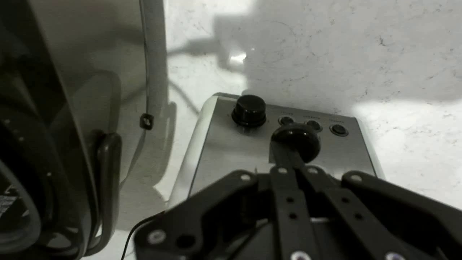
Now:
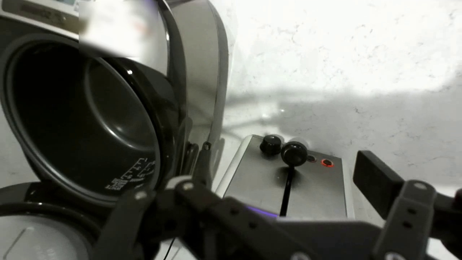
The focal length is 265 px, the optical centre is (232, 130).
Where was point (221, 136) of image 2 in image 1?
[171, 98]
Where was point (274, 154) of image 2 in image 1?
[256, 126]
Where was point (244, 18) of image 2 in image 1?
out of view
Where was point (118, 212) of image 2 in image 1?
on the gripper
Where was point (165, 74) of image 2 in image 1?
out of view
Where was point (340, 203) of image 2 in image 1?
hidden
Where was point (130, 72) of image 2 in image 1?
out of view
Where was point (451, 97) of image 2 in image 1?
out of view
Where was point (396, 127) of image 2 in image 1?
[438, 63]
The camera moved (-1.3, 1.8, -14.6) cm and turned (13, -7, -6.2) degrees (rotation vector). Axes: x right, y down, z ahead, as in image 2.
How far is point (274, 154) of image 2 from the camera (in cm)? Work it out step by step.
In image 1: (256, 126)
Lens distortion: small
With the camera's turn undone = (256, 126) rotated by (-13, 7, 6.2) degrees = (287, 192)
Parallax in y = 192 - 154 = 38 px
Pixels from centre = 192 - 130 = 62 px
Depth = (focal length × move down - pixels from centre × move ahead) / parallax = (265 × 1.8 - 62 × (-14.6)) / 38 = (477 - (-905.2)) / 38 = 1382.2 / 38 = 36.4 cm
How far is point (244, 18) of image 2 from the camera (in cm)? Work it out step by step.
In image 1: out of view, so can't triangulate
Estimated depth ≈ 34.8 cm
